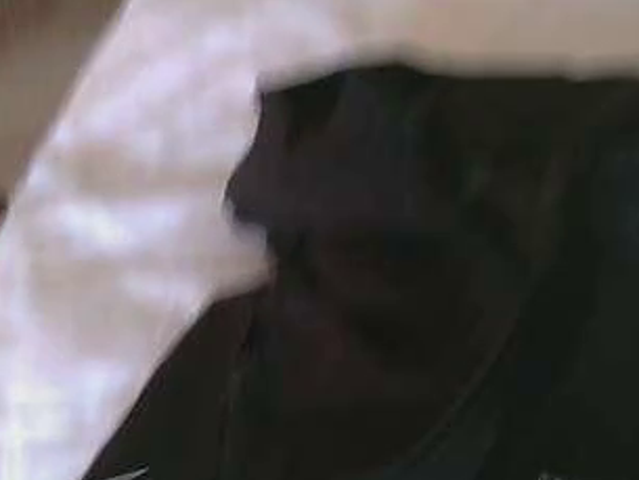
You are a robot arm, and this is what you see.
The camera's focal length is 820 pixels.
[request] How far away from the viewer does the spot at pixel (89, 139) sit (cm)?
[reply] The photo places the spot at pixel (89, 139) at a depth of 72 cm.
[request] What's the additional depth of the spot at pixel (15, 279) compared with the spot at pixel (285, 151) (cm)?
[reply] How much farther the spot at pixel (15, 279) is than the spot at pixel (285, 151) from the camera: 10 cm.
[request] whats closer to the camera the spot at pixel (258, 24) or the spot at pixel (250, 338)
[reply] Comparing how far the spot at pixel (258, 24) and the spot at pixel (250, 338) are from the camera, the nearer is the spot at pixel (250, 338).
